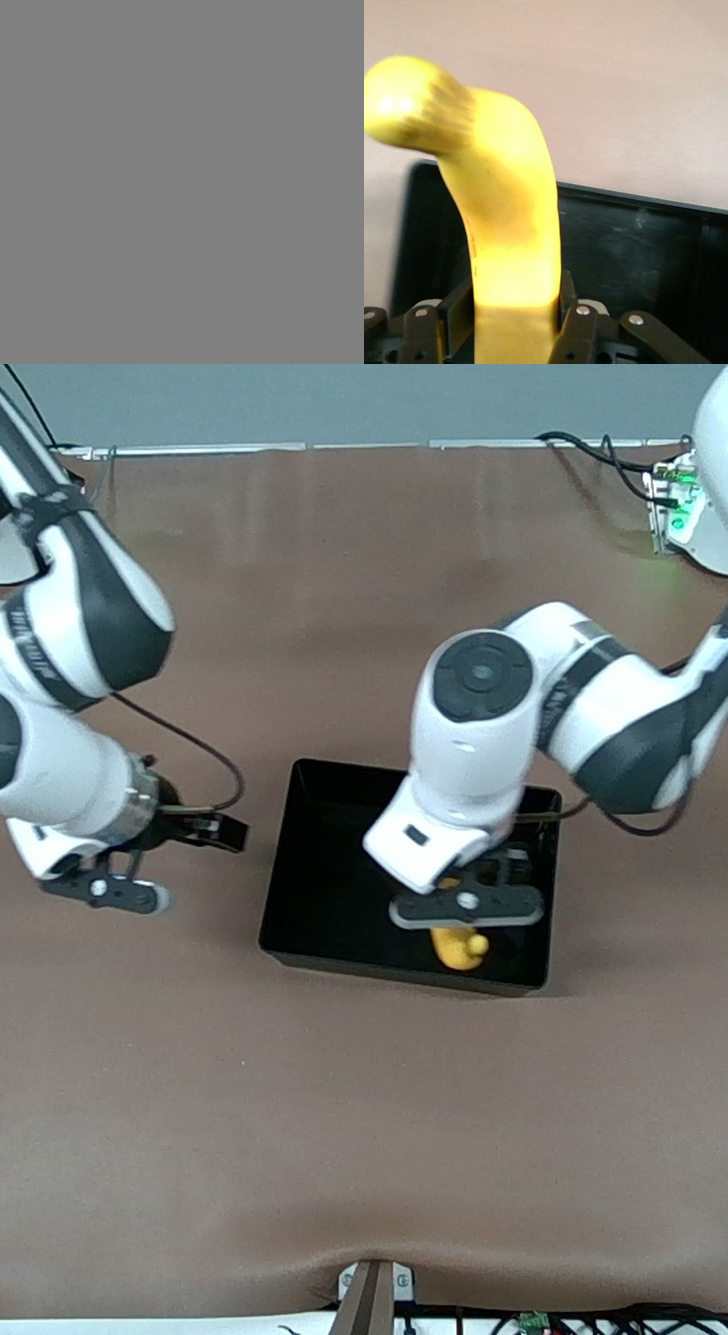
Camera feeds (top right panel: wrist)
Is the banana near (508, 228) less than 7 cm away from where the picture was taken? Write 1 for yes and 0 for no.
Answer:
0
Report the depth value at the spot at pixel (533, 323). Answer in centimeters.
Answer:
The camera sees the spot at pixel (533, 323) at a depth of 11.8 cm.
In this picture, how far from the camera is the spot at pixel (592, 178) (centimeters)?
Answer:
The spot at pixel (592, 178) is at a depth of 34.1 cm.
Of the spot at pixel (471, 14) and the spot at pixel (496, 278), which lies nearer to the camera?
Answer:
Of the spot at pixel (471, 14) and the spot at pixel (496, 278), the one in front from the camera's view is the spot at pixel (496, 278).
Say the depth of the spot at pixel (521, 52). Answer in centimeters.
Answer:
Measured from the camera, the spot at pixel (521, 52) is 33.9 cm away.
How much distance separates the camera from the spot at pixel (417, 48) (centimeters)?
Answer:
The spot at pixel (417, 48) lies at roughly 33.6 cm from the camera.
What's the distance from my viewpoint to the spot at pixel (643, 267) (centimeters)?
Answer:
In camera coordinates, the spot at pixel (643, 267) has a depth of 34.0 cm.
